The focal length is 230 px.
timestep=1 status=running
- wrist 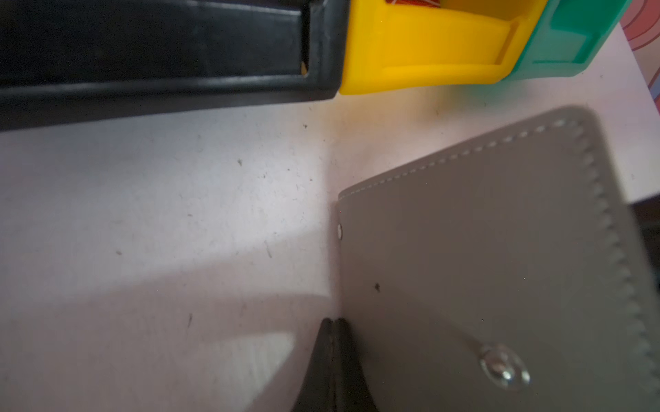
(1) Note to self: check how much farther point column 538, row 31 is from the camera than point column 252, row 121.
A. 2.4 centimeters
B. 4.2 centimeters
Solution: A.
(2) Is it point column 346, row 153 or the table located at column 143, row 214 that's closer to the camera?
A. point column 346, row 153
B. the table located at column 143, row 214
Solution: B.
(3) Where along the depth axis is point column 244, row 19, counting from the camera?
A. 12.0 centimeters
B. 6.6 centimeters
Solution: B.
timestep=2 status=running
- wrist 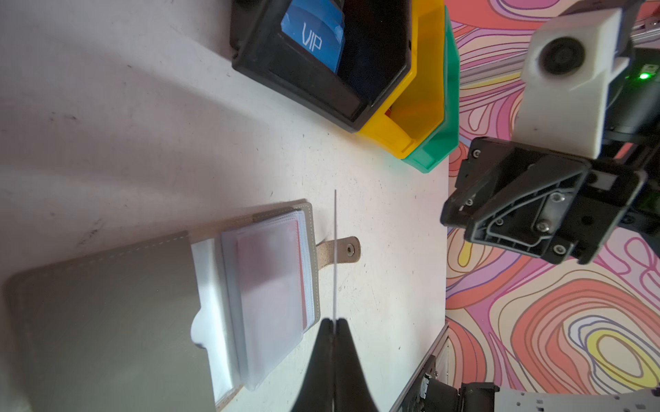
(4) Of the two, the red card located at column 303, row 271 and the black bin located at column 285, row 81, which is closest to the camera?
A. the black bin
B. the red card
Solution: A.
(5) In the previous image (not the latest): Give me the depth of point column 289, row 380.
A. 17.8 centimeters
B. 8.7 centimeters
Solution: B.
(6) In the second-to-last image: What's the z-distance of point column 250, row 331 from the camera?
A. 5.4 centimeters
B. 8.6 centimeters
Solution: B.
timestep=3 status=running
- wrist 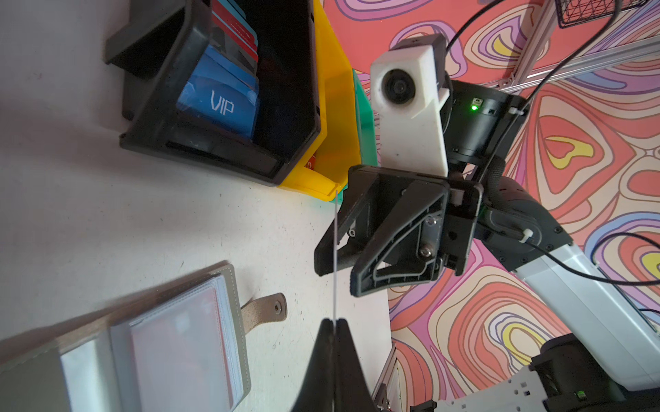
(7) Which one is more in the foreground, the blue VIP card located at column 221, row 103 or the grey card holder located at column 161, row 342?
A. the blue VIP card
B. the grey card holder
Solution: B.
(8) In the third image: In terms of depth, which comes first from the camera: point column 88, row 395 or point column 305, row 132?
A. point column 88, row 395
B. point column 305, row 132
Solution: A.
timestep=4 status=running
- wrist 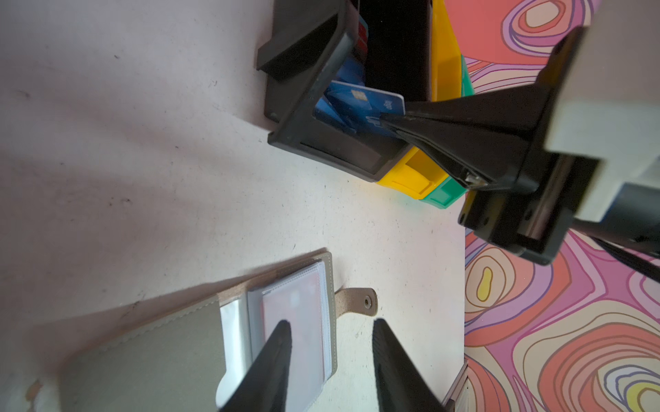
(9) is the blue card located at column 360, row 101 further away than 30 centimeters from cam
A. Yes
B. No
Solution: B.
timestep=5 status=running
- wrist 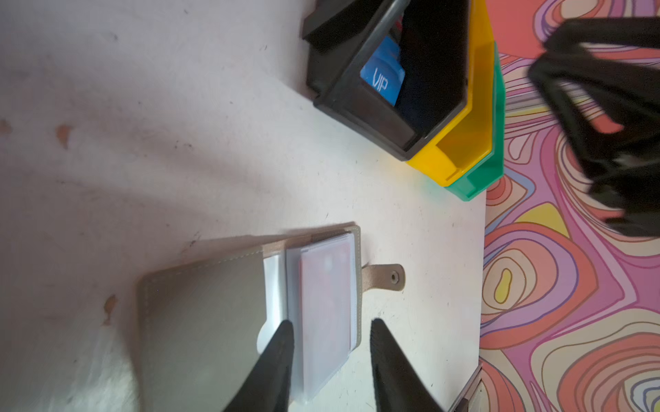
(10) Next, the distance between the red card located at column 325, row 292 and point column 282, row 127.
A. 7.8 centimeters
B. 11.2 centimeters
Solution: B.
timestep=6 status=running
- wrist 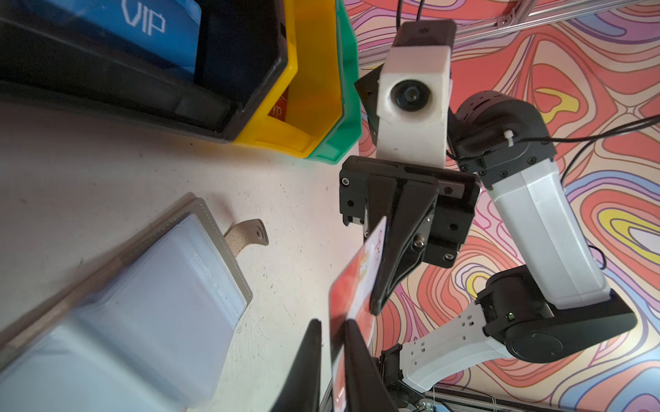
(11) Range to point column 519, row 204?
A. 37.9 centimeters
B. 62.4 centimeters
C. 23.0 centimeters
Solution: C.
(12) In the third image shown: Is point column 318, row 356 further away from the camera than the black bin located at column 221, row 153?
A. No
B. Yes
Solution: A.
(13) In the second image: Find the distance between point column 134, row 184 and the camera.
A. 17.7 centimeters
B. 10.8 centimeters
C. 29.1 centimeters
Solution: B.
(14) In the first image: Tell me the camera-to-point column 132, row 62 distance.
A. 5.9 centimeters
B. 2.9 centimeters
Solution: A.
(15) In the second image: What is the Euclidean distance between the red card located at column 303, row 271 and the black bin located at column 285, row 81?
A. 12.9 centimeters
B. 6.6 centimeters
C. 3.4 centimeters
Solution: A.
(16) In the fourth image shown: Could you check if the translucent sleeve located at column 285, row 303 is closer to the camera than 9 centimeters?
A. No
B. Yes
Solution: A.
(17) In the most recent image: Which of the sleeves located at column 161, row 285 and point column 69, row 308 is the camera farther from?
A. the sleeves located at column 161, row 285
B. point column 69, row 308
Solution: A.
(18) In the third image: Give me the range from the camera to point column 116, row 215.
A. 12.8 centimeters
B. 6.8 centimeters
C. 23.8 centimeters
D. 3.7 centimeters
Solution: A.
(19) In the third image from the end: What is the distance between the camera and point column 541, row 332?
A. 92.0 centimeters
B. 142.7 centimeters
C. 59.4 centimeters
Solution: C.
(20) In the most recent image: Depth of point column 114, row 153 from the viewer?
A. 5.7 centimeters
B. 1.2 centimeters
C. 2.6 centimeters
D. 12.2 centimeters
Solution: D.
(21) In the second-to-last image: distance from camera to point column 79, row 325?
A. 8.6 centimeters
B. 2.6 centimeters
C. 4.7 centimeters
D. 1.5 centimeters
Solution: A.
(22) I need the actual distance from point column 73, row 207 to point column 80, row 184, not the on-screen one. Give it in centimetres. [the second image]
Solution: 0.9 centimeters
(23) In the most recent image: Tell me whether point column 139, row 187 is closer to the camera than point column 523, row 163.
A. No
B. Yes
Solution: B.
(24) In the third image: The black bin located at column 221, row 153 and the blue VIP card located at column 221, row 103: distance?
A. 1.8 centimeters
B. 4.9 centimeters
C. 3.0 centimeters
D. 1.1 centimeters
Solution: B.
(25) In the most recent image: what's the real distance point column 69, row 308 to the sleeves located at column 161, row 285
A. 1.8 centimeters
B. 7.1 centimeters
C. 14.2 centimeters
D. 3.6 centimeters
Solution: D.
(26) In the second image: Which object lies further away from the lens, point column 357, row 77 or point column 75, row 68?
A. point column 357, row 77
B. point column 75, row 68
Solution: A.
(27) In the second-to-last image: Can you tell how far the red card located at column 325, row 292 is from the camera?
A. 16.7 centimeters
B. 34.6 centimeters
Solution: A.
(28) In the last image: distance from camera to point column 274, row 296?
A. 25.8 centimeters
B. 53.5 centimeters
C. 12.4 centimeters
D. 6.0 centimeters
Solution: A.
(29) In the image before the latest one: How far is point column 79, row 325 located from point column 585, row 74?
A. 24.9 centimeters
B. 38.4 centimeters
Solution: A.
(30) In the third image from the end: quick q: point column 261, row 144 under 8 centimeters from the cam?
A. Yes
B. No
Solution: B.
